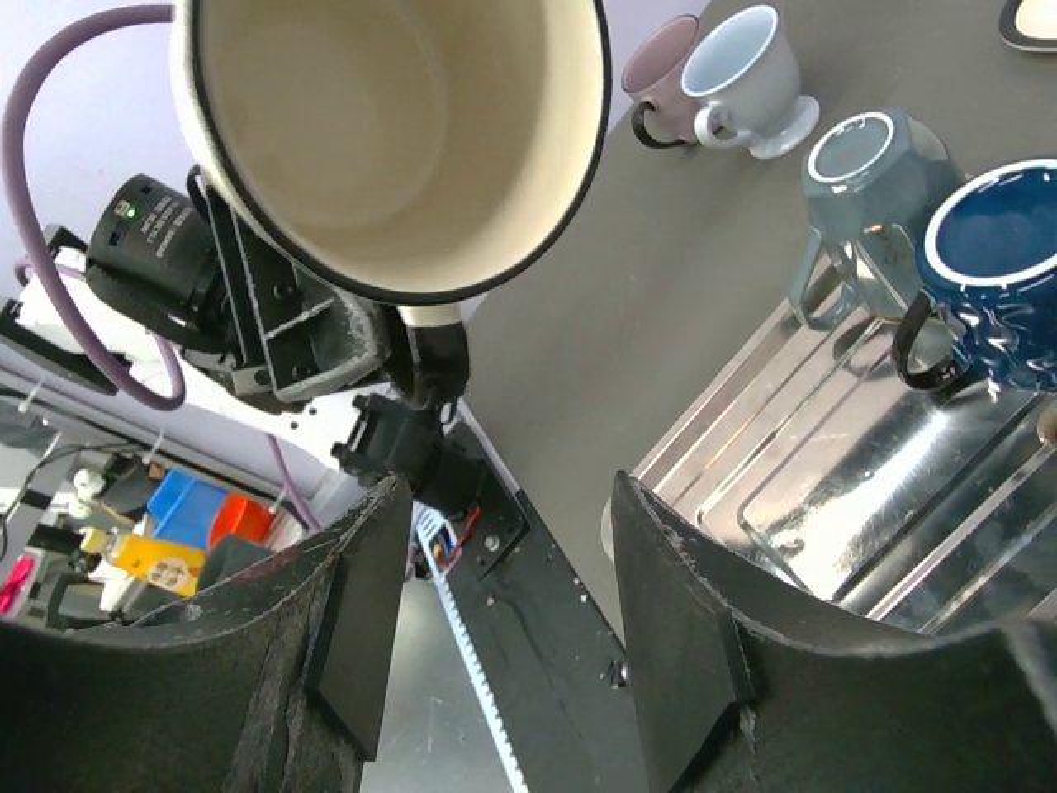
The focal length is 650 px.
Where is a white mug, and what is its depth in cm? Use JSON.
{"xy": [744, 73], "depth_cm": 49.0}
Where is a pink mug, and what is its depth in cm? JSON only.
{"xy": [651, 78], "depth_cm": 63.9}
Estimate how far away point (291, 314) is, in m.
0.234
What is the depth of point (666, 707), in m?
0.096
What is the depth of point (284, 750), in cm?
6.8
